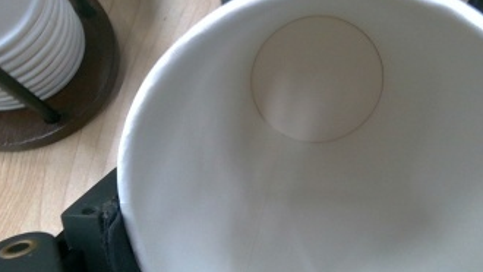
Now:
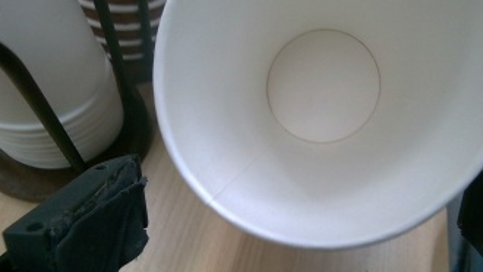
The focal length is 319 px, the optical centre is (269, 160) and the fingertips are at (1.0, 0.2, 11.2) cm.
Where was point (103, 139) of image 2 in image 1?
[60, 68]
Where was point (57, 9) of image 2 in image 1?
out of view
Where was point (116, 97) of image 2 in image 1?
[65, 11]
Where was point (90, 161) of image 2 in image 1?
[49, 98]
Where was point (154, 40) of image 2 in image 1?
out of view
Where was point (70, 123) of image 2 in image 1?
[6, 53]
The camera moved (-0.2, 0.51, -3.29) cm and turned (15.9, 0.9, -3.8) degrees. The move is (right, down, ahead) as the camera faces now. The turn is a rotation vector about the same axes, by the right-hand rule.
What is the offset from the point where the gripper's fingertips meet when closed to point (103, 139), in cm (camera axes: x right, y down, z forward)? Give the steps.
In image 1: (60, 68)
Lens distortion: small
Without the rotation = (60, 68) rotated by (-15.9, -0.9, 3.8) degrees = (66, 145)
Disparity in x = 66 - 103 = -37 px
Pixels from centre = 66 - 269 = -203 px
Depth = (focal length * move right - pixels from centre * move ahead) / disparity = (319 * (-0.2) - (-203) * (-3.29)) / (-37) = (-63.8 - 667.87) / (-37) = -731.67 / (-37) = 19.8 cm
Right of the camera = (x - centre x) * depth / focal length = (103 - 269) * 19.8 / 319 = -10.3 cm
Down from the camera = (y - centre y) * depth / focal length = (139 - 160) * 19.8 / 319 = -1.3 cm
From the fingertips = (right, down, depth) - fingertips = (-10.3, -1.3, 19.8) - (1.0, 0.2, 11.2) = (-11.3, -1.5, 8.6) cm
Between the fingers? no
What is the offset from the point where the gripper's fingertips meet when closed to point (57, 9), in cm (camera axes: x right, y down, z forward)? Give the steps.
In image 1: out of view, so can't triangulate
Depth by eye: about 13.5 cm
Right of the camera: about -9.1 cm
Down from the camera: about -6.5 cm
From the fingertips = (right, down, depth) - fingertips = (-9.1, -6.5, 13.5) - (1.0, 0.2, 11.2) = (-10.1, -6.7, 2.3) cm
Between the fingers? no
